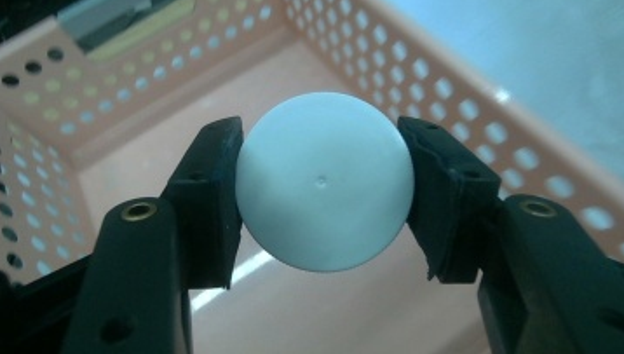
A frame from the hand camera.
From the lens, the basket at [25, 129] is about 23.5 cm away.
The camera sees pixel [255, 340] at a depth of 19.4 cm.
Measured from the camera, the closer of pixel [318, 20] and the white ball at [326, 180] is the white ball at [326, 180].
